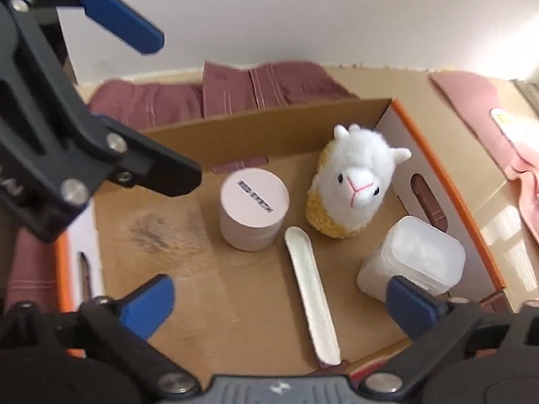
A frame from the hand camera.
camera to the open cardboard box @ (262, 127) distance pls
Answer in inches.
I'd say 13.7 in.
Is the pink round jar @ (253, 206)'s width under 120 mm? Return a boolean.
true
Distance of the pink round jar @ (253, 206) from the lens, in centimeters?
Approximately 29.8 cm.
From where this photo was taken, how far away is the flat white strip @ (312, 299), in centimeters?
It's about 30.5 cm away.
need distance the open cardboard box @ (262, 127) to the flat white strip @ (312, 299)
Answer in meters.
About 0.170 m.
